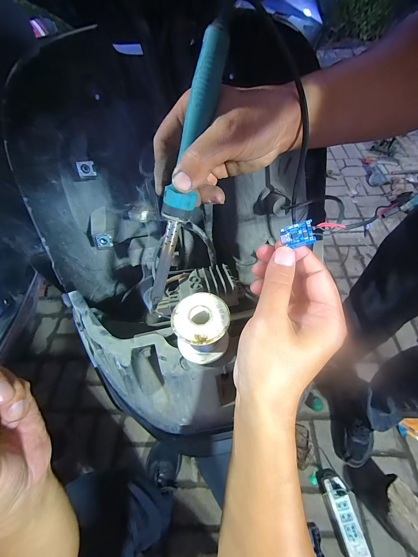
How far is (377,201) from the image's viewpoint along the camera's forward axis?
1.384 m

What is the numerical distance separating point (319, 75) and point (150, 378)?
0.336m

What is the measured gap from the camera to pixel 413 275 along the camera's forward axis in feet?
1.451

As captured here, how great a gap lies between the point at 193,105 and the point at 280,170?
13.0 cm

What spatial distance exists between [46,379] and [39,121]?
1.009m

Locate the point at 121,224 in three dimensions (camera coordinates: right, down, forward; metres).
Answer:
(-0.133, -0.081, 0.362)

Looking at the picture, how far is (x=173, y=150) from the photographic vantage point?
19.5 cm

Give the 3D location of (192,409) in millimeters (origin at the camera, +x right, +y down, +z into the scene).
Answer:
(-18, 142, 258)

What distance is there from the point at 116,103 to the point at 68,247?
0.192m

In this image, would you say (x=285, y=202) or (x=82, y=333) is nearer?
(x=285, y=202)

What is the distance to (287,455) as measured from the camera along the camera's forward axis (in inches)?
7.21

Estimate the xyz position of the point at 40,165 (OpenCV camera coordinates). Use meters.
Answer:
(-0.191, -0.128, 0.270)

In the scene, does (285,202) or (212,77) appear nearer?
(212,77)

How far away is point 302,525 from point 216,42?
1.148ft

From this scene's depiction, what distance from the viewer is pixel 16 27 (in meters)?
0.249

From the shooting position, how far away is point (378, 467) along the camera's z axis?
75.9 centimetres

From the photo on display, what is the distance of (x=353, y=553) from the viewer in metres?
0.641

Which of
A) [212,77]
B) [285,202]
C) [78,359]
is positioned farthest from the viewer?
[78,359]

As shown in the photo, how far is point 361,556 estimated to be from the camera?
63.9 centimetres

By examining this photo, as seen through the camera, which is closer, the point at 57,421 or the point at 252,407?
the point at 252,407

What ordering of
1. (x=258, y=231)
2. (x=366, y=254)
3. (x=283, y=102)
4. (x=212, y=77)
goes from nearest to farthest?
(x=212, y=77), (x=283, y=102), (x=258, y=231), (x=366, y=254)

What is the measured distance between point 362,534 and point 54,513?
87.2 cm

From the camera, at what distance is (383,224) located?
1.277m
